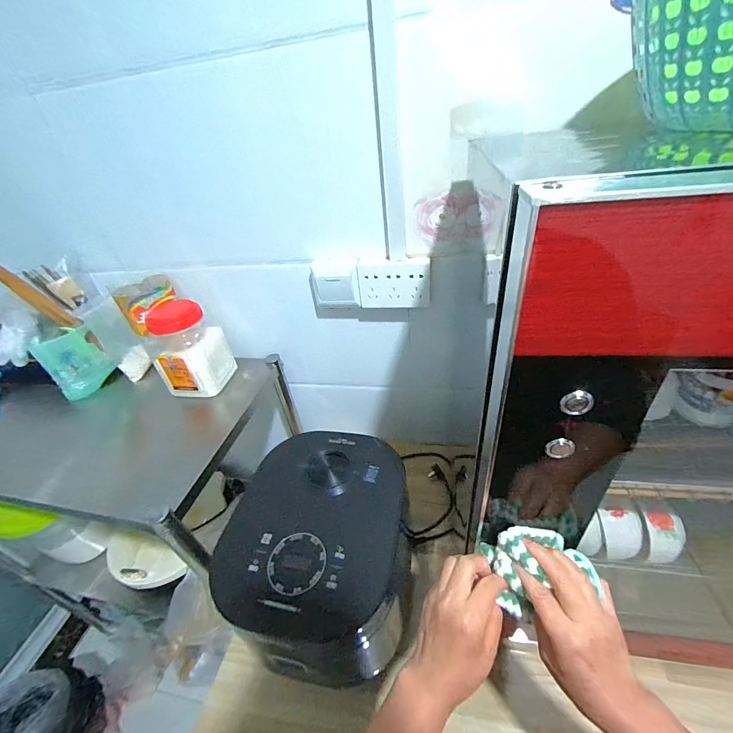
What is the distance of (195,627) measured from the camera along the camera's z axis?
3.366 ft

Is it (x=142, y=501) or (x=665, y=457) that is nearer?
(x=665, y=457)

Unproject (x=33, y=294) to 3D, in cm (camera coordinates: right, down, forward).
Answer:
(-62.9, -13.6, 65.2)

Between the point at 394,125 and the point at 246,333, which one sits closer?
the point at 394,125

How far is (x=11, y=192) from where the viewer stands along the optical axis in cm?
64.7

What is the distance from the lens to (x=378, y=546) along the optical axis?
1.850 ft

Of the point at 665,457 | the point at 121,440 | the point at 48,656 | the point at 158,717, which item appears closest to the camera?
the point at 665,457

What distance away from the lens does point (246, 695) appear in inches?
20.09

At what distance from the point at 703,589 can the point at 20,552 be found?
5.076 feet

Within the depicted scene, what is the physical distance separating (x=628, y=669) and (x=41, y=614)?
1752 millimetres

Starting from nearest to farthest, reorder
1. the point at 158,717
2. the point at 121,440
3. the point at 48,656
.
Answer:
the point at 121,440 → the point at 158,717 → the point at 48,656

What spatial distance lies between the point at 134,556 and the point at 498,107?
3.882 ft

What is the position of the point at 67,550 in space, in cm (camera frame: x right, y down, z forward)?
(-80.6, 49.5, 93.2)

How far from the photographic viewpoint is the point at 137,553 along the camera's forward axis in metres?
0.86

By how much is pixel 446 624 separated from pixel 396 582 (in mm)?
279

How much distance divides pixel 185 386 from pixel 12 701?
96.8 cm

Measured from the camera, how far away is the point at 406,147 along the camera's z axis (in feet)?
1.68

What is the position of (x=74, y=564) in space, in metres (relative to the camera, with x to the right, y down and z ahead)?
(-0.822, 0.556, 0.972)

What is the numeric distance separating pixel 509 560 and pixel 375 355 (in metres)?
0.52

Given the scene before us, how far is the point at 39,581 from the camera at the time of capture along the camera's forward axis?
935 mm

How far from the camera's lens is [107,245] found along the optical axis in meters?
0.72

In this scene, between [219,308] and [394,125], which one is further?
[219,308]

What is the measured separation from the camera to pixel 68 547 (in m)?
0.93
